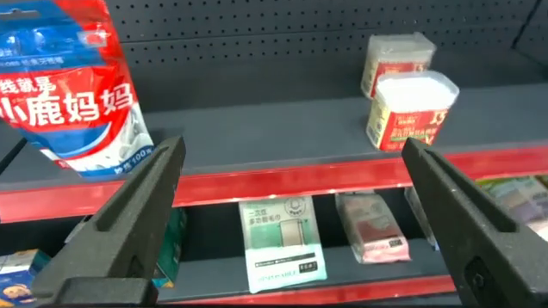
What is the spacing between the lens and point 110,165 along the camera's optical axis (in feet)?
1.09

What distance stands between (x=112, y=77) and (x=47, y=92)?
0.07 m

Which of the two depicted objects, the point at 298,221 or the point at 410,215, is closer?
the point at 298,221

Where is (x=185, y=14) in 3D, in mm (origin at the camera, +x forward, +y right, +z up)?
(520, -161, 256)

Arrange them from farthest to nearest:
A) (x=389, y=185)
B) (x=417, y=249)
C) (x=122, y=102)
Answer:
(x=417, y=249) > (x=389, y=185) > (x=122, y=102)

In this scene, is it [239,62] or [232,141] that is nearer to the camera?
[232,141]

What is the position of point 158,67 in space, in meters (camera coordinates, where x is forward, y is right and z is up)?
(0.567, -0.231, 0.173)

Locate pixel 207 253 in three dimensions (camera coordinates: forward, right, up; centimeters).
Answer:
(68.0, -16.1, -24.2)

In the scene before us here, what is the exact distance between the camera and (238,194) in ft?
1.18

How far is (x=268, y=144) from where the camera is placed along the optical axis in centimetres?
38.1

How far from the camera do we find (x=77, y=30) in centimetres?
25.3

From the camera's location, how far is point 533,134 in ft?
1.22

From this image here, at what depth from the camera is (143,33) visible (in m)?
0.54

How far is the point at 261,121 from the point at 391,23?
1.153 feet

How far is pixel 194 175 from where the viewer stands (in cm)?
34.9

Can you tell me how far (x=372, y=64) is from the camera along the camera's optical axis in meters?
0.43

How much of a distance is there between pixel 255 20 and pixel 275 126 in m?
0.25

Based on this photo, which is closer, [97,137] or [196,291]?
[97,137]

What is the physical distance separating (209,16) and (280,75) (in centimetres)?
17.1

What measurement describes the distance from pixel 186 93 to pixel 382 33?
0.40 metres

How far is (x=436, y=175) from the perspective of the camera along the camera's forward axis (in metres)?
0.10

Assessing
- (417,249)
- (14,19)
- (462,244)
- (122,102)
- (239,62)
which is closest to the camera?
(462,244)

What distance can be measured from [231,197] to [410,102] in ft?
0.80
